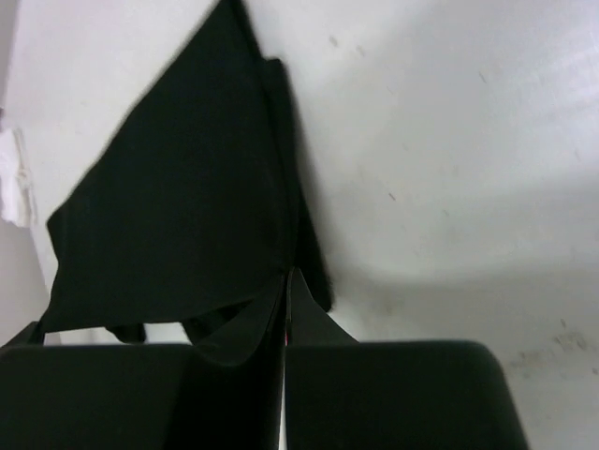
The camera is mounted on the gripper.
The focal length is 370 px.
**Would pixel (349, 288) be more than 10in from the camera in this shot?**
No

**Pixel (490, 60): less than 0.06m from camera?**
No

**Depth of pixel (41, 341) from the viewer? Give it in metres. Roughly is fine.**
Around 0.45m

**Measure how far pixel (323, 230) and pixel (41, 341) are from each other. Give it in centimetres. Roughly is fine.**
Around 46cm

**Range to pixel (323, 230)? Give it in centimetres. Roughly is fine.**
Around 18cm

